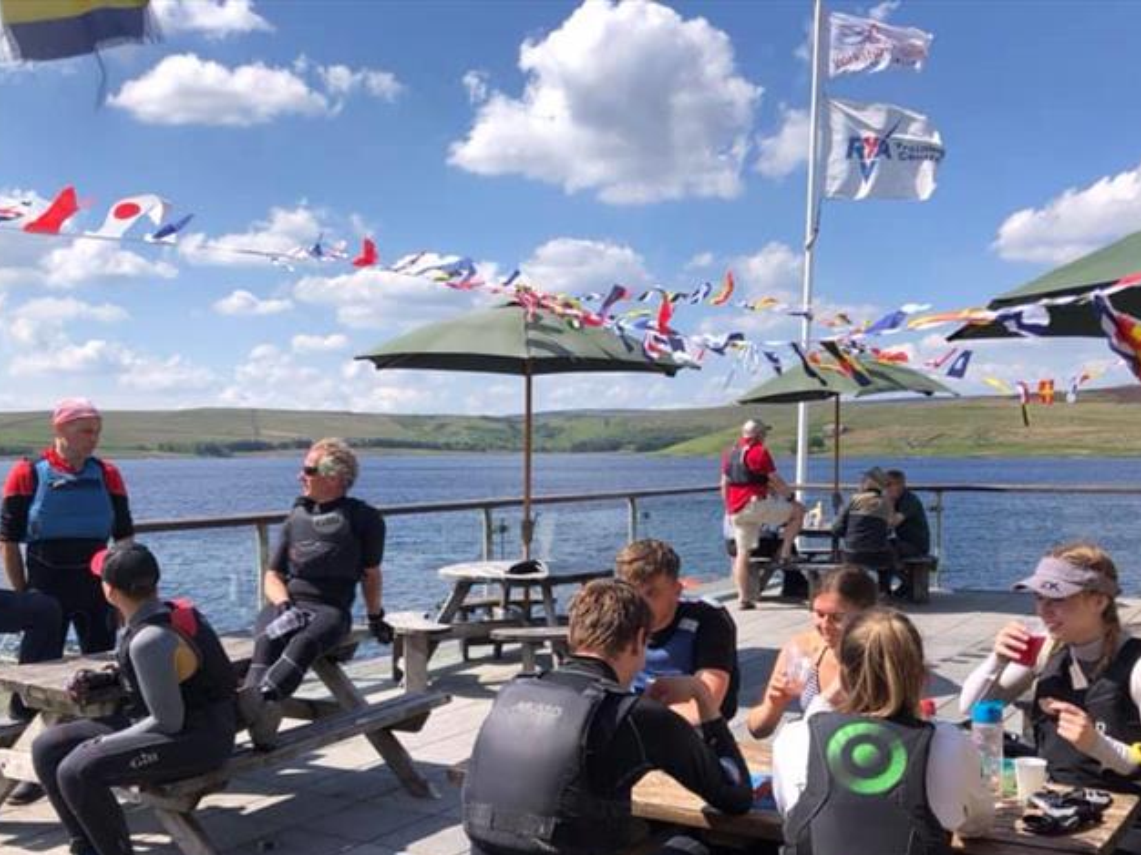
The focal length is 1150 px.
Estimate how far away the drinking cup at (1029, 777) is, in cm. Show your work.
Opposite edges: (1023, 757), (1023, 804)
Physical span ≈ 10.9 cm
Apparent span = 804 - 757 = 47 px
Depth = focal length · physical span / apparent span = 1150 · 10.9 / 47 = 266.7 cm
